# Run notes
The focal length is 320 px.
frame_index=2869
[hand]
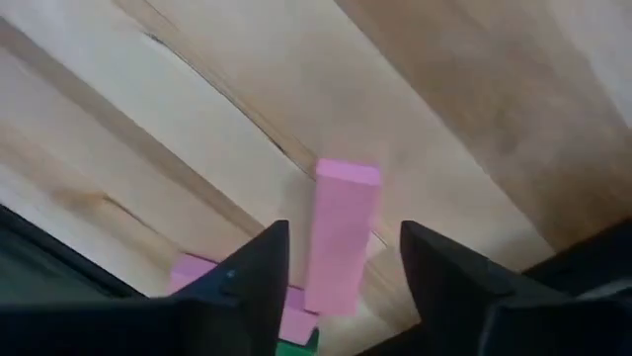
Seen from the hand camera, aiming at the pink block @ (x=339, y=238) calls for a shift down.
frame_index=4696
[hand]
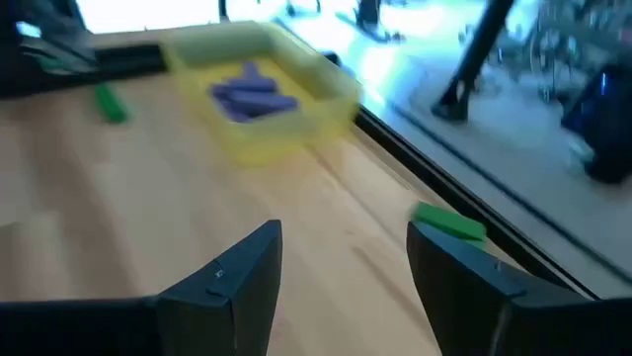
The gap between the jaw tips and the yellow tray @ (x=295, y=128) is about 28 cm.
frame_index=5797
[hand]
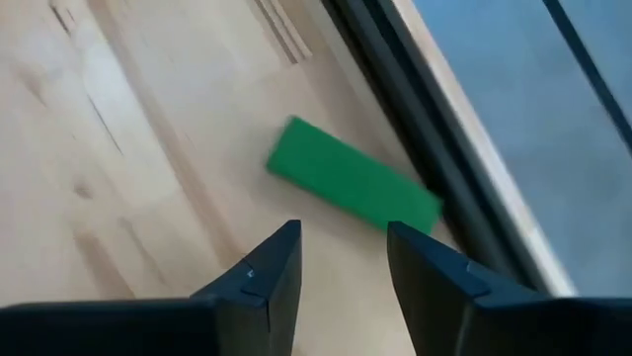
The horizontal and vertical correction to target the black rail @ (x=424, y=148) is 4 cm to the right and 2 cm up.
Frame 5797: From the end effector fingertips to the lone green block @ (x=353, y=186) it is 3 cm.
